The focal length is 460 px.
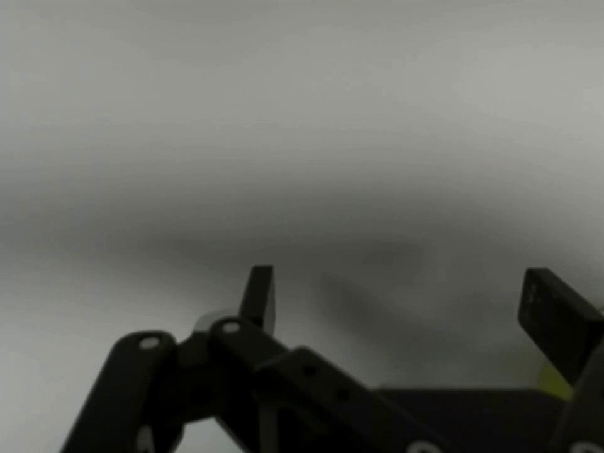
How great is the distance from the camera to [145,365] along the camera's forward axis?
0.101m

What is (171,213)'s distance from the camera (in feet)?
0.650

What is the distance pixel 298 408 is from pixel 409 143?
0.130 meters

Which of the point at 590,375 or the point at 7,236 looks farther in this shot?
the point at 7,236

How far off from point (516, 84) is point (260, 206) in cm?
11.3

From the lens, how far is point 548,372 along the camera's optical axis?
19.6 cm

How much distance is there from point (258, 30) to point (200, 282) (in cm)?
10.7

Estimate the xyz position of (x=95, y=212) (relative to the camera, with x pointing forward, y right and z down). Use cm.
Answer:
(20.0, -8.8, -0.6)

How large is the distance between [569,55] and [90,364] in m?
0.242

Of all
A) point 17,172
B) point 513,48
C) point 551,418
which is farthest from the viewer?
point 17,172

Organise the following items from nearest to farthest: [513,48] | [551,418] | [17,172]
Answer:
[551,418] < [513,48] < [17,172]

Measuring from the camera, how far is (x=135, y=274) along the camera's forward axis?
0.205 meters

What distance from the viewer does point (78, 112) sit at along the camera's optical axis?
19.1cm

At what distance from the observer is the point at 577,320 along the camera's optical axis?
125 mm

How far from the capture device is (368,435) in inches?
2.86

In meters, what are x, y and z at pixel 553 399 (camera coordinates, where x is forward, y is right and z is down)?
(0.093, 0.051, 0.035)

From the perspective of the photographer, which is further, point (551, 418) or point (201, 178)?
point (201, 178)

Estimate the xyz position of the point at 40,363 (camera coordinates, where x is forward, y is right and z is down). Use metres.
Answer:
(0.217, -0.121, 0.063)

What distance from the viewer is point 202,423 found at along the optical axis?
220 millimetres

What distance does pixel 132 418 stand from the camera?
86mm

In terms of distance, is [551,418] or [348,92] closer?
[551,418]

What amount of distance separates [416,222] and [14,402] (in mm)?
205

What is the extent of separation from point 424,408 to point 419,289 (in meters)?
0.114
